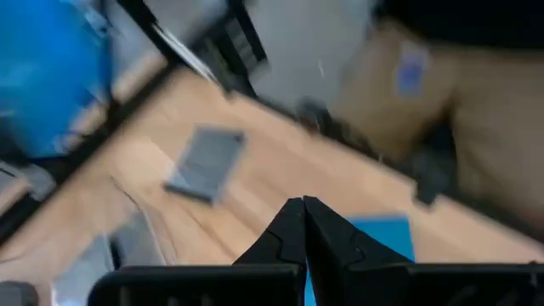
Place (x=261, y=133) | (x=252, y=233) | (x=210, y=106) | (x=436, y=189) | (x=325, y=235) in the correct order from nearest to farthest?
(x=325, y=235) → (x=436, y=189) → (x=252, y=233) → (x=261, y=133) → (x=210, y=106)

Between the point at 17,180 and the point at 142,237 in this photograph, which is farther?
the point at 17,180

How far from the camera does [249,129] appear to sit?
49.4cm

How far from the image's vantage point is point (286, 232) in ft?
0.239

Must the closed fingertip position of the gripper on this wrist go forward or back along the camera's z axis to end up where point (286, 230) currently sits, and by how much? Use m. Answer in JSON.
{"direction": "back", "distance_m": 0.035}

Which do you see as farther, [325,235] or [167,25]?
[167,25]

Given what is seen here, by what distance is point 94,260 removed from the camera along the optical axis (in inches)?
18.11

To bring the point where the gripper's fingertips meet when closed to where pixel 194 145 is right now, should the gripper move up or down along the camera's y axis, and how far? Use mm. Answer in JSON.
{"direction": "up", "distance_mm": 39}

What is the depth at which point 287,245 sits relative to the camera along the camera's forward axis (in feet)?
0.216

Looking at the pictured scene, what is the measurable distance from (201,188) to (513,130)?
0.618 metres

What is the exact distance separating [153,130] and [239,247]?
1.106ft

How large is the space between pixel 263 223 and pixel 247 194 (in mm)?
56

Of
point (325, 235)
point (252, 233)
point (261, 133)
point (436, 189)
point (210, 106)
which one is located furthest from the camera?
point (210, 106)

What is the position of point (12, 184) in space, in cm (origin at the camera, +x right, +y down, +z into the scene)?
(-60.7, 6.6, 63.2)

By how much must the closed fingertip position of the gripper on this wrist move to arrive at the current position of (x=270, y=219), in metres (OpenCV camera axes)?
(-0.015, 0.073, 0.288)

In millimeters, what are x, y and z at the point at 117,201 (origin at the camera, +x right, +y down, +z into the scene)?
(-296, 84, 516)

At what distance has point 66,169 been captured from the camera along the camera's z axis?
59.2 cm

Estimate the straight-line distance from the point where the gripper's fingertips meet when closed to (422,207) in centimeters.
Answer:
29.2

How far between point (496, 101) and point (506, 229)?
415 millimetres

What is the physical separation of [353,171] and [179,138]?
340mm

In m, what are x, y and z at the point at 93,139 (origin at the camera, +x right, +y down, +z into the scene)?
(-0.402, -0.037, 0.609)

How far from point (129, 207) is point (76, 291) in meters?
0.149

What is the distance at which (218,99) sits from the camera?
56.3cm

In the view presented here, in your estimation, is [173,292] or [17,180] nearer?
[173,292]

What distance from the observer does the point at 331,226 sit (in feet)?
0.252

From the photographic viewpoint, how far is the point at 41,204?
0.584 m

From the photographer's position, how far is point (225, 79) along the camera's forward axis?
1.915ft
